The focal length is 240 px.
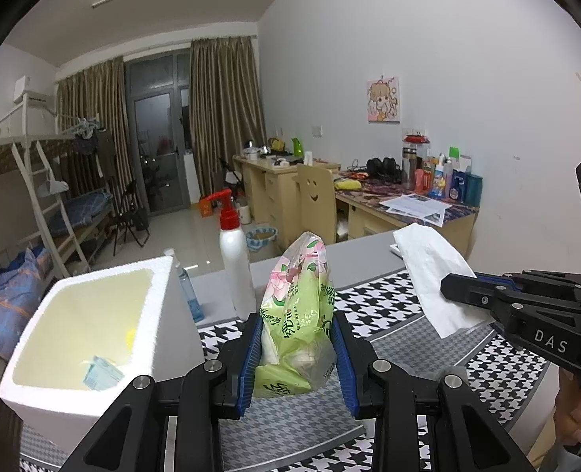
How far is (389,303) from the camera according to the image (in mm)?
380

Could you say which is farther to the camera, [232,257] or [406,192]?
[406,192]

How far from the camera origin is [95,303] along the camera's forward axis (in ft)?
0.668

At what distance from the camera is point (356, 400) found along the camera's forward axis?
0.062 m

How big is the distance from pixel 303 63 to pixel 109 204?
3.029m

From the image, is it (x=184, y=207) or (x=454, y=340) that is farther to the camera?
(x=184, y=207)

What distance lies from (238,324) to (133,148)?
12.492 ft

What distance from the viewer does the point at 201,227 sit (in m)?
2.840

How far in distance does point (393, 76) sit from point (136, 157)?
138.75 inches

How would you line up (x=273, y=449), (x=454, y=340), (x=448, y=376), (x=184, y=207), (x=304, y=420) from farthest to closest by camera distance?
(x=184, y=207) → (x=454, y=340) → (x=304, y=420) → (x=273, y=449) → (x=448, y=376)

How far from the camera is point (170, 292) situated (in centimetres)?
19.0

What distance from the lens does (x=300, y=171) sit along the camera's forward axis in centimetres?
133.0

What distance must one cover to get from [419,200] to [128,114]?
12.822 feet

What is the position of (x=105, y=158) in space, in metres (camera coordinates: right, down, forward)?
(-2.514, -1.122, 2.497)

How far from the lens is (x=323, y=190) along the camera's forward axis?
1.143 meters

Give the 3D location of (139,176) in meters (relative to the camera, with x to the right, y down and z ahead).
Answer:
(-2.327, -0.961, 3.188)

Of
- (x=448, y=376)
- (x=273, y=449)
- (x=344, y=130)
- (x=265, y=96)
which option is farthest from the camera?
(x=265, y=96)

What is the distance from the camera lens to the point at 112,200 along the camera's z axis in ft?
9.291

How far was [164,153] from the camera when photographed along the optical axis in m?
3.275

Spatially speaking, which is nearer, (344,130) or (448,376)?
(448,376)

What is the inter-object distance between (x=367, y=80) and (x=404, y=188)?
2.919ft

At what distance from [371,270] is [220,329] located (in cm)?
31.5

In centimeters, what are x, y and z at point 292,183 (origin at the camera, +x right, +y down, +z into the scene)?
(1.4, -39.7, 182.0)
